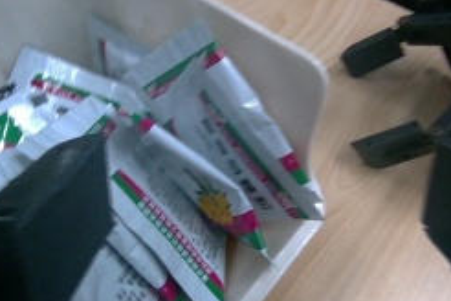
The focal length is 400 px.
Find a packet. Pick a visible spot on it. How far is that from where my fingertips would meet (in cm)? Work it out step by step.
Where the fingertips would meet: at (264, 171), depth ≈ 11.4 cm
Packet: at (206, 103), depth ≈ 14.9 cm
Ahead = object depth - fingertip depth = 14.9 - 11.4 = 3.5 cm
Right of the fingertips ≈ -1.9 cm
Down from the fingertips ≈ -2.3 cm
Distance = √(ahead² + right² + down²) = √(3.5² + (-1.9)² + (-2.3)²) = 4.6 cm
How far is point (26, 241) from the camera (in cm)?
6.2
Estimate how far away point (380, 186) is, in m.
0.24
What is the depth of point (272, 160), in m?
0.14
